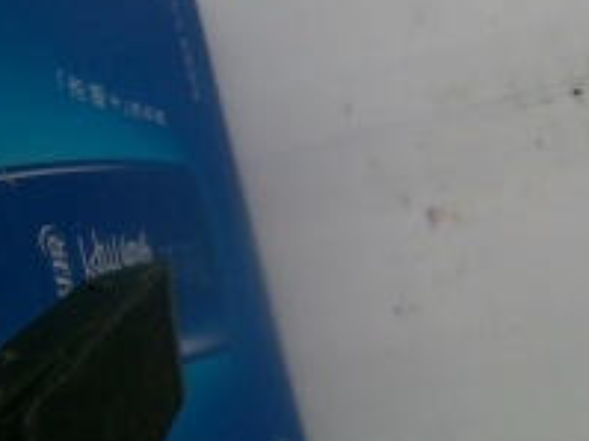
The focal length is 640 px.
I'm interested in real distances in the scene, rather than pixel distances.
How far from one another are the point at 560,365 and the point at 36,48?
0.213m

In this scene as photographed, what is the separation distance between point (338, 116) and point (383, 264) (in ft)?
0.216

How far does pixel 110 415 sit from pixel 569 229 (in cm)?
21.4

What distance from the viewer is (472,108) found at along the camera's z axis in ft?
0.847

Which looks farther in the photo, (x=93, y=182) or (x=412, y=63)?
(x=412, y=63)

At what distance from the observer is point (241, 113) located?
0.290 m

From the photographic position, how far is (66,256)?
16.6cm

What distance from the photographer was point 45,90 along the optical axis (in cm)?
17.5

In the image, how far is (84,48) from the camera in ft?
0.651

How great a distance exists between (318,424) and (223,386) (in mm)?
72

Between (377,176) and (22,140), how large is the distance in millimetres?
146

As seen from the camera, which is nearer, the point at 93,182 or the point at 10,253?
the point at 10,253

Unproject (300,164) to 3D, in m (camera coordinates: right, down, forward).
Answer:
(0.004, -0.024, 0.282)

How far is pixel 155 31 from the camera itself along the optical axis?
0.249 metres

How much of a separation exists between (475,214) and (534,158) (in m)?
0.033

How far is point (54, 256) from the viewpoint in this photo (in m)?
0.162

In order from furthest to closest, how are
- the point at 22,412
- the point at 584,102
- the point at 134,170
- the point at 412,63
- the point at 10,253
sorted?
the point at 412,63 > the point at 584,102 > the point at 134,170 > the point at 10,253 > the point at 22,412

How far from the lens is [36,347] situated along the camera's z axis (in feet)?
0.241

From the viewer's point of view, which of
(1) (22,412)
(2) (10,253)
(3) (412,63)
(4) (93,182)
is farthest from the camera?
(3) (412,63)

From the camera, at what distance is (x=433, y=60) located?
0.263 metres

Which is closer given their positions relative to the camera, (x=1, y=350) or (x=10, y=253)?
(x=1, y=350)

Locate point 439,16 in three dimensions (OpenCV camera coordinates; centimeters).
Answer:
(6.0, -8.4, 26.3)

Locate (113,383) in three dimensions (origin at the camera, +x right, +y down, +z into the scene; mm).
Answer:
(-21, 19, 79)
